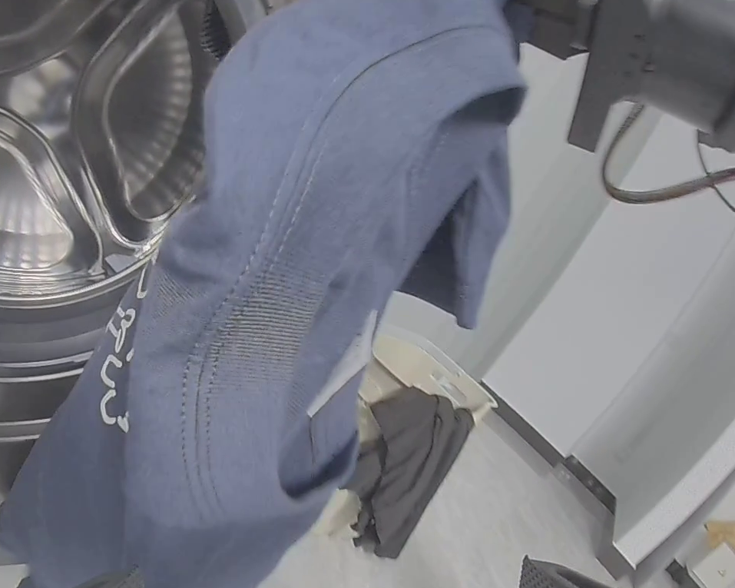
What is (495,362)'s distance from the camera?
96.59 inches

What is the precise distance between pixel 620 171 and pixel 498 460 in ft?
5.738

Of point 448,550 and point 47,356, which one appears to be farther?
point 448,550

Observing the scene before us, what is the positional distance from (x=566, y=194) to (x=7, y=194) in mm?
2054

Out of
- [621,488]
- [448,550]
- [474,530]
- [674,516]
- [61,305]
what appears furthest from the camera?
[621,488]

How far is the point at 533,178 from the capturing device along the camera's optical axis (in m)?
1.591

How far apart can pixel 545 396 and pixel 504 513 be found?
1.230 m

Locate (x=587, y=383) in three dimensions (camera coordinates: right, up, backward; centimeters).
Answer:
(131.2, -48.2, -218.3)

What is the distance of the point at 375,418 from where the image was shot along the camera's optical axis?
1.826 ft

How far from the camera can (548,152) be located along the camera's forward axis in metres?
1.561

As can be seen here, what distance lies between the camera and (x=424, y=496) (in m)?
0.676

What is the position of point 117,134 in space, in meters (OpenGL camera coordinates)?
(-0.304, 0.213, -0.438)

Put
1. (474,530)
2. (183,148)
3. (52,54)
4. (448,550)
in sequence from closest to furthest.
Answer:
(52,54) < (183,148) < (448,550) < (474,530)

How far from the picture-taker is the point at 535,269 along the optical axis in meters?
2.066

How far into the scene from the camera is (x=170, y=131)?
49.0cm

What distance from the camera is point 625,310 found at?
214.7 cm

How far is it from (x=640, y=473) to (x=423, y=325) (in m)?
1.653

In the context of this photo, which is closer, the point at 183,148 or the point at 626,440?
the point at 183,148

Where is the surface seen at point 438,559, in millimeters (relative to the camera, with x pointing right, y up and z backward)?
(181, -605, -789)

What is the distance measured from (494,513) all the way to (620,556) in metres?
0.720

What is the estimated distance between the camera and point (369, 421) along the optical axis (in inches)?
22.51

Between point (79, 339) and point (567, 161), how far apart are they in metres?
1.908

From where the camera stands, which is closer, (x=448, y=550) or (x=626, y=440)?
(x=448, y=550)
